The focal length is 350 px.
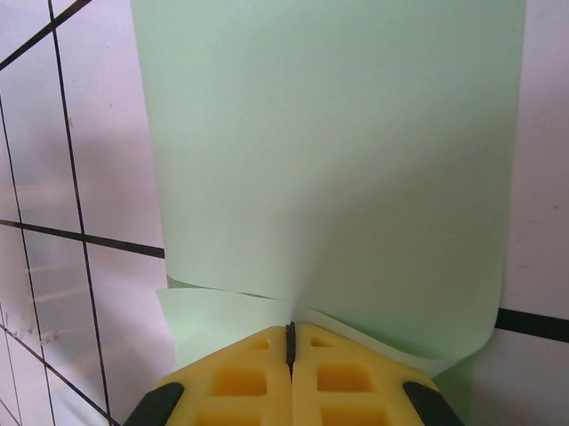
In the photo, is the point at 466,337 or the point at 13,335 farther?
the point at 13,335

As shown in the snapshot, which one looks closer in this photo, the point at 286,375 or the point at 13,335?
the point at 286,375

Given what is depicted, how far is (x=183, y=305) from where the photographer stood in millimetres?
126

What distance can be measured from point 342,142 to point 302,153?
0.011 meters

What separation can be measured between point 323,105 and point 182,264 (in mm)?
75

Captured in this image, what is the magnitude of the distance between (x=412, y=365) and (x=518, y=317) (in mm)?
24

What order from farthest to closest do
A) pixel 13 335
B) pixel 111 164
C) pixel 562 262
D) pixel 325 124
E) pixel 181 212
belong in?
1. pixel 13 335
2. pixel 111 164
3. pixel 181 212
4. pixel 325 124
5. pixel 562 262

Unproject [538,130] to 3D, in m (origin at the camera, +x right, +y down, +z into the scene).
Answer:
(0.041, -0.014, 0.056)

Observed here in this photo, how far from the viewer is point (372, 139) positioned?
0.241 ft

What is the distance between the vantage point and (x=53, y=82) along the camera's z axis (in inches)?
6.63

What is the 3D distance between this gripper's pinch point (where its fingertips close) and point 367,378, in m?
0.029

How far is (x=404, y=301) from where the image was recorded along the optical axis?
0.075 meters

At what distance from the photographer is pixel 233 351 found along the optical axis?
76 millimetres

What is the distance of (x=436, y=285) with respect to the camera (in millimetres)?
70

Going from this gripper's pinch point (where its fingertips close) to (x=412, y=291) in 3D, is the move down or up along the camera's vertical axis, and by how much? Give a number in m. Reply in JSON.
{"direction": "up", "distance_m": 0.019}

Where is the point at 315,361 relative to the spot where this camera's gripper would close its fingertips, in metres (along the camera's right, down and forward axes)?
(0.004, -0.005, -0.022)

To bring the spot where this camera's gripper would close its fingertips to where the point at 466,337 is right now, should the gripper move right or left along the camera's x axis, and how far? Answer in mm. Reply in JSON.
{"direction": "right", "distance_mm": 33}

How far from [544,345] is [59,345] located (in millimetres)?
258

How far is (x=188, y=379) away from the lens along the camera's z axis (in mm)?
65

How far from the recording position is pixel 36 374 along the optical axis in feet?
0.887

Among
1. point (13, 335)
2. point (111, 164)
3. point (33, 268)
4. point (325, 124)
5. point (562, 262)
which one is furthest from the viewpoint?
point (13, 335)

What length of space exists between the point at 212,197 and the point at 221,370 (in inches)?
2.12

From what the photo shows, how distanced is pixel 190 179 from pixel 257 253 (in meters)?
0.035

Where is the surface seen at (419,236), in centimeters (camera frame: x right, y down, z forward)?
(2.7, 0.4, 7.0)

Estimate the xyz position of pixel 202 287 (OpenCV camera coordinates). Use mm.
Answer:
(-28, 24, 118)

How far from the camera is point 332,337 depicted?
0.265 feet
